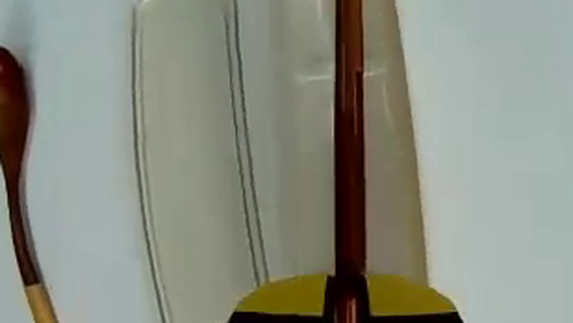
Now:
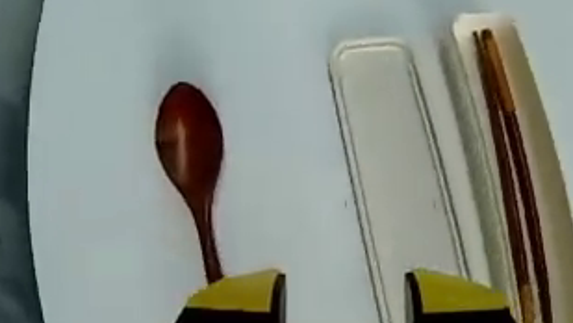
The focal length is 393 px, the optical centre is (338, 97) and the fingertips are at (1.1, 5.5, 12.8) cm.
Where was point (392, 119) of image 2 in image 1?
[188, 71]
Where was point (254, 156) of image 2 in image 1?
[56, 121]
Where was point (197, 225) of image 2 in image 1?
[8, 193]
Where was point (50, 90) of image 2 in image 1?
out of view
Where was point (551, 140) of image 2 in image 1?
[407, 86]
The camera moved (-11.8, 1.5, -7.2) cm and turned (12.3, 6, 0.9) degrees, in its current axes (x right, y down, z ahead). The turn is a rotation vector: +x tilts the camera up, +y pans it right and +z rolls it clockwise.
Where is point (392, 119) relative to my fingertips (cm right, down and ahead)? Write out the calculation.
Match in image 1: (188, 71)
Lens distortion: small
With the camera's turn undone = (188, 71) rotated by (-12.3, -6, -0.9) degrees = (137, 160)
Parallax in x = 137 - 392 = -255 px
Pixels from centre = 137 - 338 = -201 px
Depth = (focal length * move right - pixels from centre * move ahead) / parallax = (393 * (-11.8) - (-201) * (-7.2)) / (-255) = (-4637.4 - 1447.2) / (-255) = -6084.6 / (-255) = 23.9 cm
Right of the camera = (x - centre x) * depth / focal length = (392 - 338) * 23.9 / 393 = 3.3 cm
Down from the camera = (y - centre y) * depth / focal length = (119 - 97) * 23.9 / 393 = 1.3 cm
Offset = (right, down, depth) - fingertips = (3.3, 1.3, 23.9) - (1.1, 5.5, 12.8) = (2.2, -4.2, 11.1) cm
Would closing now pinch that exact spot? no
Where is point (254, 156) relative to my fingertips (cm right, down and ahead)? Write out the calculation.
Match in image 1: (56, 121)
Lens distortion: too large to triangulate
Estimated depth ~ 21.8 cm
Right of the camera = (x - centre x) * depth / focal length = (254 - 338) * 21.8 / 393 = -4.7 cm
Down from the camera = (y - centre y) * depth / focal length = (156 - 97) * 21.8 / 393 = 3.3 cm
Offset = (right, down, depth) - fingertips = (-4.7, 3.3, 21.8) - (1.1, 5.5, 12.8) = (-5.8, -2.2, 9.0) cm
Would closing now pinch that exact spot? no
